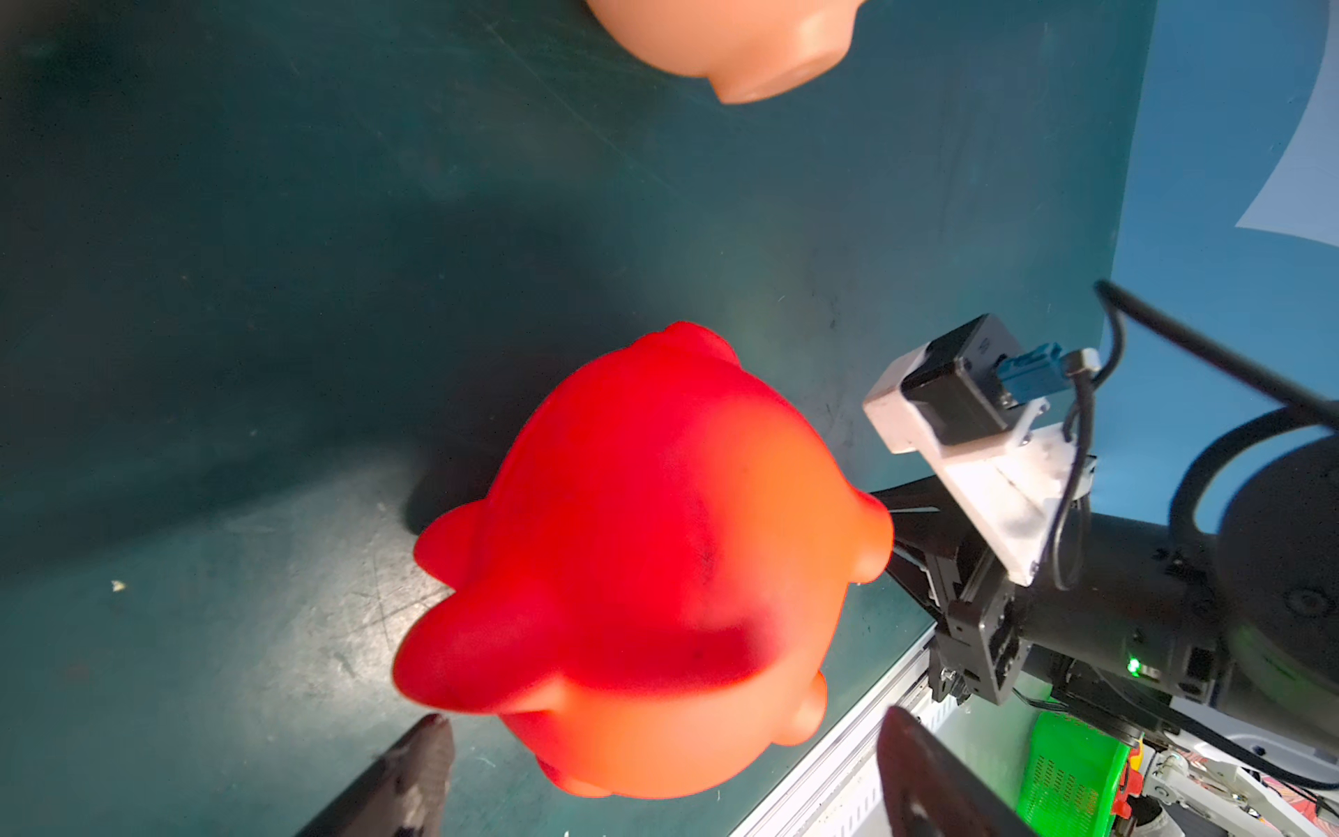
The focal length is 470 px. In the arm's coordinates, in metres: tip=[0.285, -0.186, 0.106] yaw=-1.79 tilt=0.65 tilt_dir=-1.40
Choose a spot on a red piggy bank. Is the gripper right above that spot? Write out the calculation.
Red piggy bank: at (657, 553)
Going straight down, the gripper lands at: (662, 698)
Offset right in the image ≈ 0.000 m
Offset up in the image ≈ 0.029 m
Image right, in the arm's axes = (cos(yaw), sin(yaw)) = (cos(-1.79), sin(-1.79)) = (-0.217, -0.976)
Image up, in the arm's axes = (-sin(yaw), cos(yaw)) = (0.976, -0.217)
Move = offset right × image right + offset up × image up = 0.000 × (-0.217, -0.976) + 0.029 × (0.976, -0.217) = (0.028, -0.006) m
Target = tip + move = (0.285, -0.186) + (0.028, -0.006) = (0.313, -0.192) m
Length of the move = √(0.028² + (-0.006)²) = 0.029 m
Lined up (within 0.02 m)? 0.029 ≥ 0.02, so no
